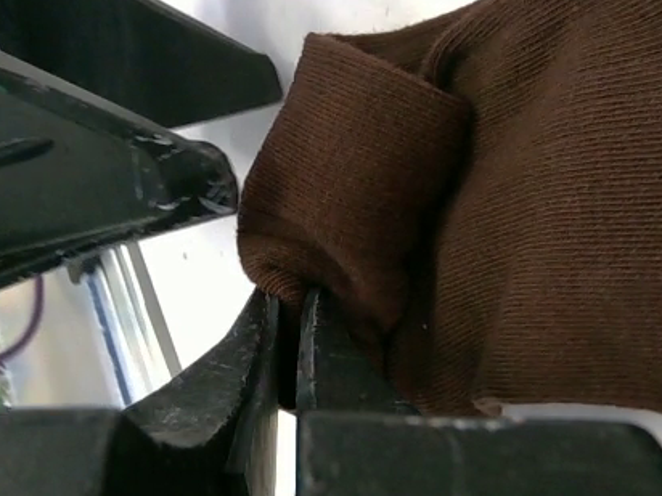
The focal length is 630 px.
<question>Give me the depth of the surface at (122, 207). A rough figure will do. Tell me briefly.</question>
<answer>Looks like 122 millimetres.</answer>
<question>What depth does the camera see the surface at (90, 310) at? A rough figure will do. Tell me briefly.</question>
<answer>Depth: 386 millimetres.</answer>
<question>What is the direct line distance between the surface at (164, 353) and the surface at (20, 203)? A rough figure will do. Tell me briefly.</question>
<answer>It comes to 192 millimetres.</answer>
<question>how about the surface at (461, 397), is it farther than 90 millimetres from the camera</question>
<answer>yes</answer>
